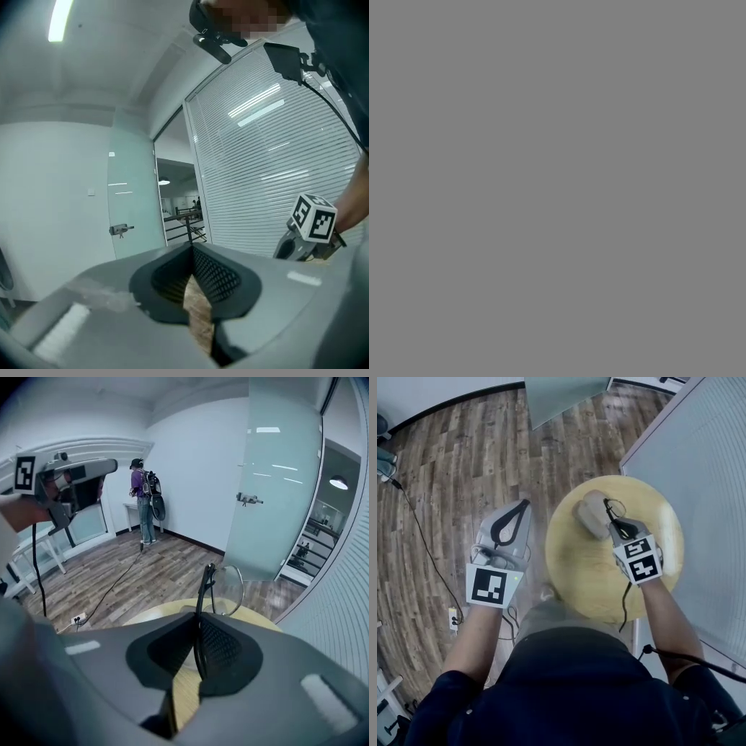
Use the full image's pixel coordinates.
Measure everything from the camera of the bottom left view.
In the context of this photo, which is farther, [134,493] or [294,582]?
[134,493]

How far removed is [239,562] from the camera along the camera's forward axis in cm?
118.6

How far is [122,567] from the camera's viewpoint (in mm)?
1606

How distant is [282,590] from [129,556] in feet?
8.377

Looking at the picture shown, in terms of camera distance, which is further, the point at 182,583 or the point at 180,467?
the point at 180,467

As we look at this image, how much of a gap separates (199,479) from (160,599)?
1.854 m

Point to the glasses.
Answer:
(226,590)

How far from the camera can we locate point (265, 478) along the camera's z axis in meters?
0.627

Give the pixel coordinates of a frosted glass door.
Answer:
[276, 484]

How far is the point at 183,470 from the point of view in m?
1.590

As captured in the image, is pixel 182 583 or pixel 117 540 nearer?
pixel 182 583

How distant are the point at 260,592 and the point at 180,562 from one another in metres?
1.250

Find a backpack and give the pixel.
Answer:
(144,484)

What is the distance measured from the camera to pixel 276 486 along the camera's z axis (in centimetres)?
64.2

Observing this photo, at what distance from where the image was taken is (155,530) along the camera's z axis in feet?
9.112

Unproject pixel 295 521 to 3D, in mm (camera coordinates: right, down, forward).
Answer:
(1198, -452, 789)

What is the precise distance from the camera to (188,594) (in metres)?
1.254

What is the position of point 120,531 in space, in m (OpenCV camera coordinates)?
(-1.674, -0.767, 2.611)

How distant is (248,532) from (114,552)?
2.204 meters

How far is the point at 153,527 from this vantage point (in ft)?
6.982
